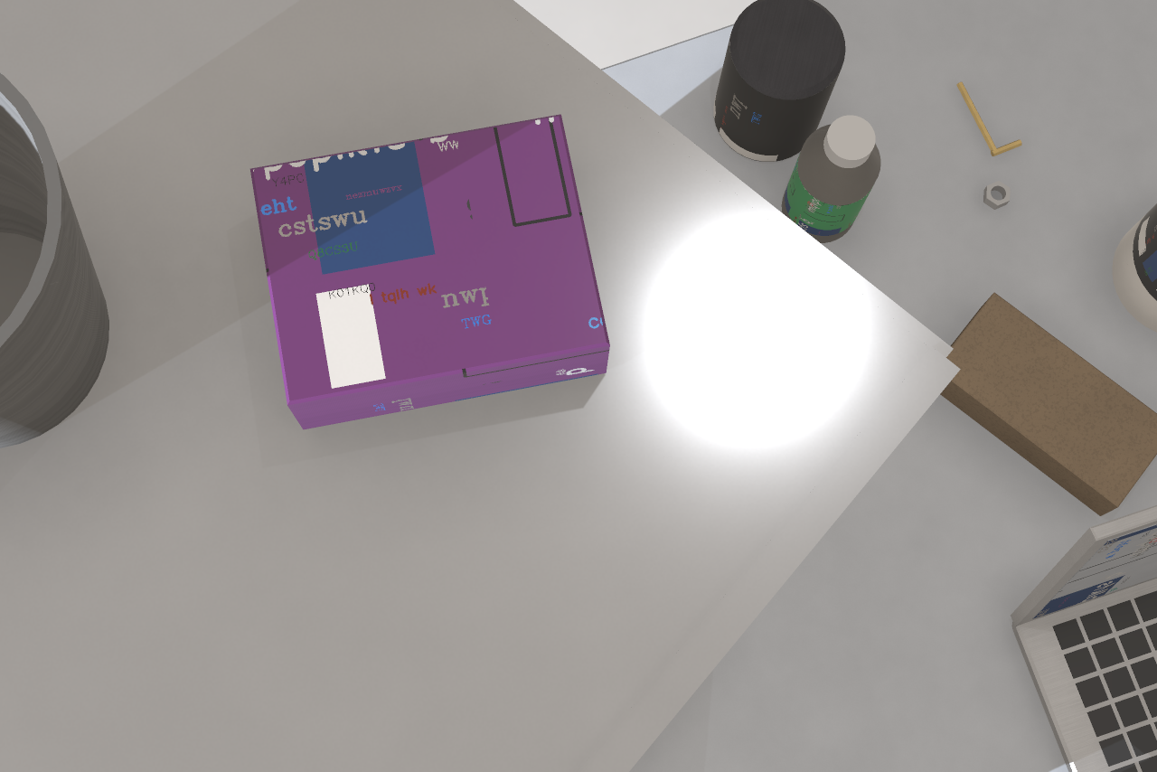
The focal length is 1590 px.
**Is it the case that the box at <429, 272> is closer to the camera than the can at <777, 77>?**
yes

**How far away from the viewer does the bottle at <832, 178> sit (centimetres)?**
about 100.2 centimetres

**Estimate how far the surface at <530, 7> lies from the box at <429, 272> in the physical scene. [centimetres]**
about 170.5 centimetres

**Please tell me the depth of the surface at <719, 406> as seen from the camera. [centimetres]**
about 42.2 centimetres

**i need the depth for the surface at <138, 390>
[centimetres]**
about 42.0 centimetres

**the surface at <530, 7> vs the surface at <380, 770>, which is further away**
the surface at <530, 7>

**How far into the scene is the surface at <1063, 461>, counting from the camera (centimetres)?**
about 102.2 centimetres

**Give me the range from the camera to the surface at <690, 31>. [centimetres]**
about 203.9 centimetres

